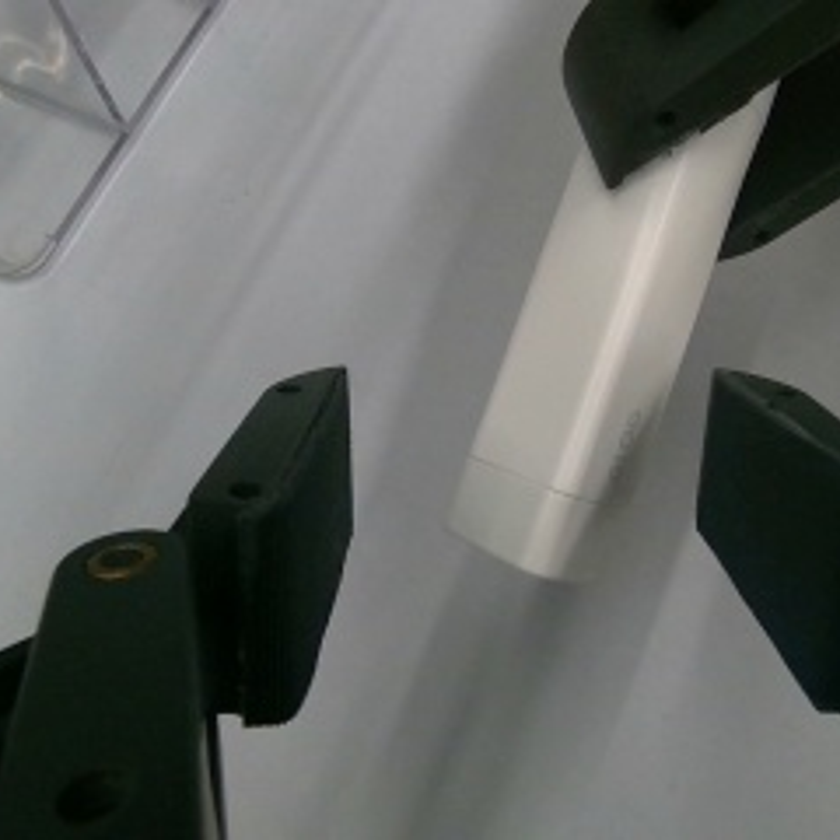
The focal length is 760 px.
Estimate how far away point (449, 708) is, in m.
0.148
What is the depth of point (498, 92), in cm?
18.9
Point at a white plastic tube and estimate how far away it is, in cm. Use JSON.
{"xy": [600, 337], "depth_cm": 10.1}
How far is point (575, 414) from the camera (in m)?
0.102
